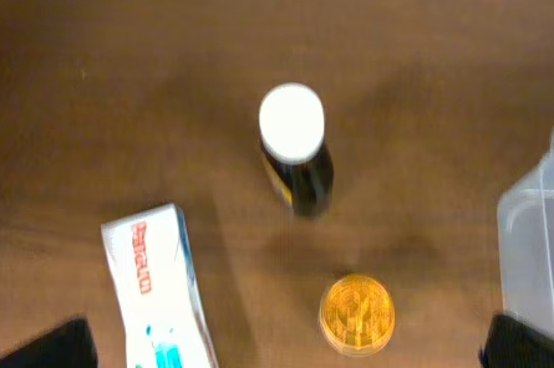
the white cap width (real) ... 0.03 m
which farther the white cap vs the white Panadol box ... The white Panadol box
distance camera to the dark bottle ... 0.19 m
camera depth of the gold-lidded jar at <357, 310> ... 0.21 m
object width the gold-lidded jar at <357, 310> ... 0.04 m
